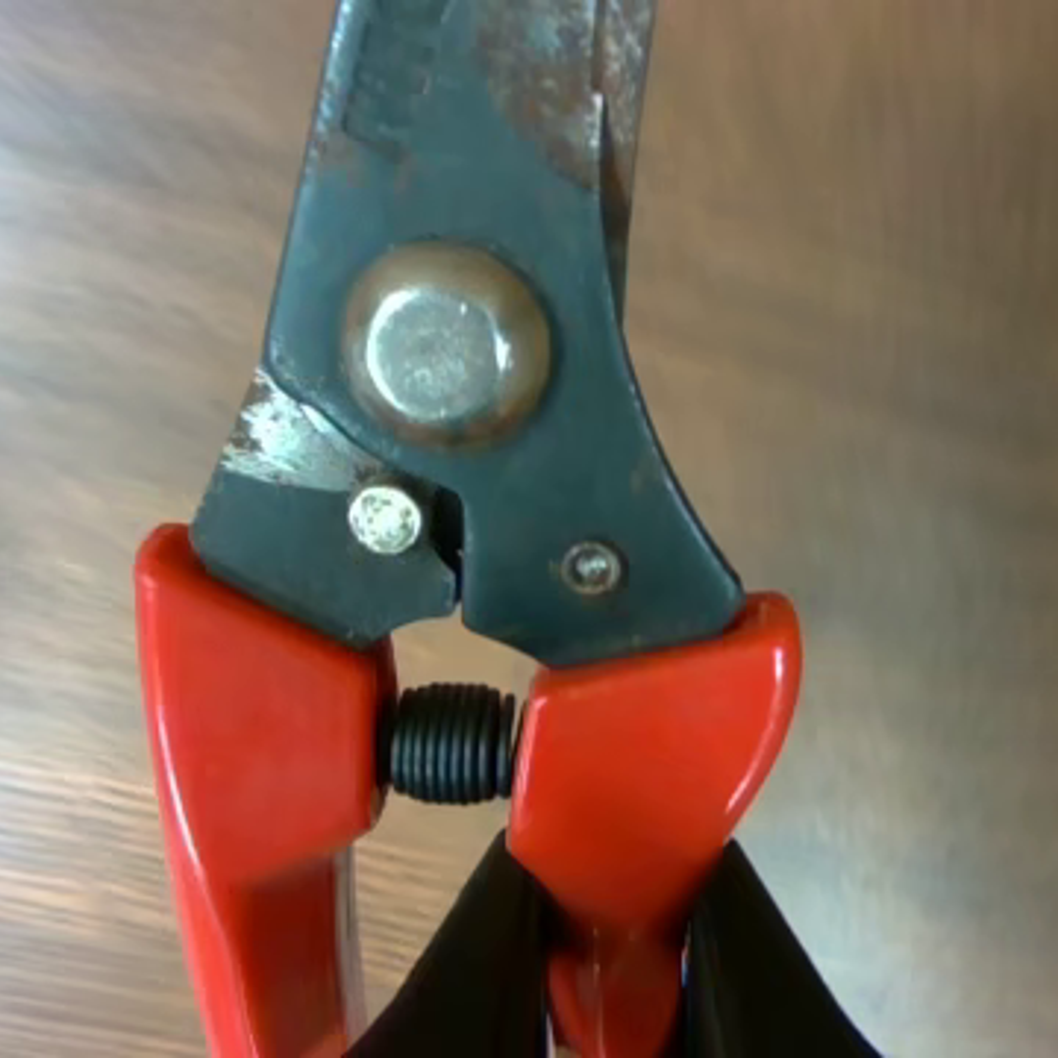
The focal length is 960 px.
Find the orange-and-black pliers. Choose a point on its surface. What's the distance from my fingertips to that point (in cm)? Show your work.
Where the fingertips would meet: pixel (618, 875), depth ~ 9.5 cm
Orange-and-black pliers: pixel (442, 480), depth ~ 7.3 cm
Forward = object depth - fingertip depth = 7.3 - 9.5 = -2.2 cm
Right of the fingertips ~ -1.3 cm
Down from the fingertips ~ -3.8 cm
Straight-line distance = sqrt(forward**2 + right**2 + down**2) = sqrt((-2.2)**2 + (-1.3)**2 + (-3.8)**2) = 4.6 cm
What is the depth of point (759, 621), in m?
0.077
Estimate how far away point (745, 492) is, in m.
0.183
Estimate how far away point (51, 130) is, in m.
0.158
